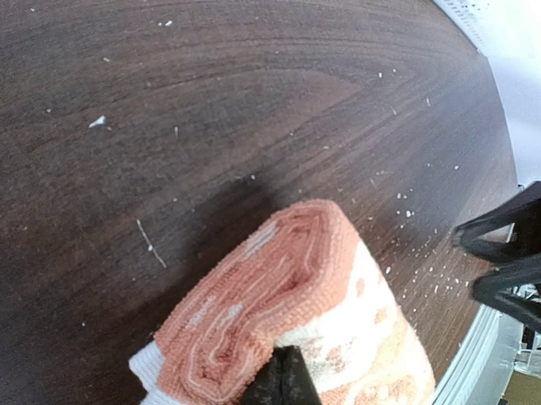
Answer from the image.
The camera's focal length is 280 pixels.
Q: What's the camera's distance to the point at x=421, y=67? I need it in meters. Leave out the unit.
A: 0.20
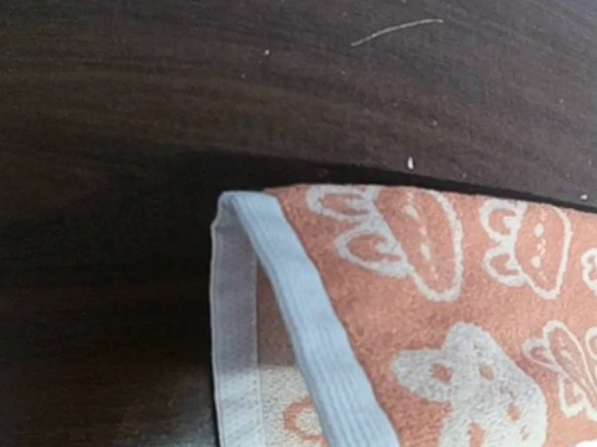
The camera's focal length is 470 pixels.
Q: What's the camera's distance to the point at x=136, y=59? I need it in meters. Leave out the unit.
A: 0.15
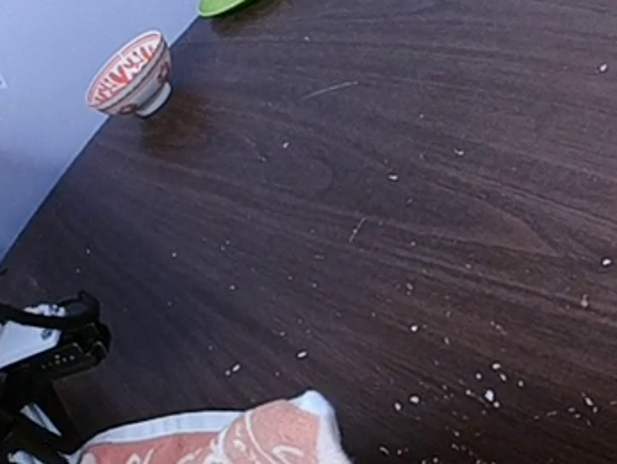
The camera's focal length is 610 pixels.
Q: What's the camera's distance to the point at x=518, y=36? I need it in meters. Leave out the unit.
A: 0.42
